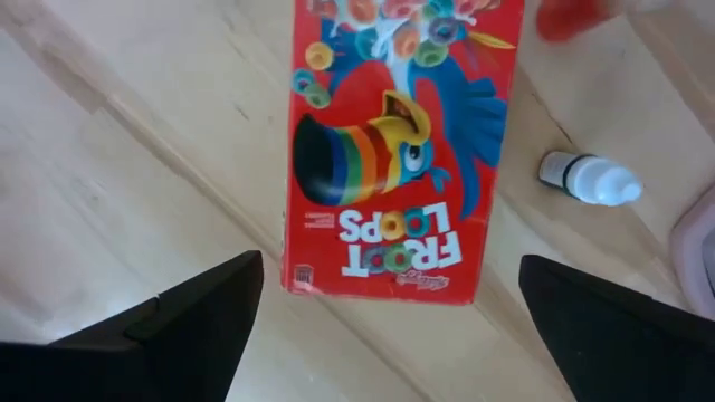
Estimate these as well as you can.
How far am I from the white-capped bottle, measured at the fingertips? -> Estimated at 3.2 inches.
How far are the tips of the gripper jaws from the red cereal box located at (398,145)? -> 1.6 inches in a straight line.
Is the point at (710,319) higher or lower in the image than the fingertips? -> The point at (710,319) is lower in the image.
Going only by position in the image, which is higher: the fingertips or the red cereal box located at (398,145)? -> In the image, the red cereal box located at (398,145) appears higher than the fingertips.
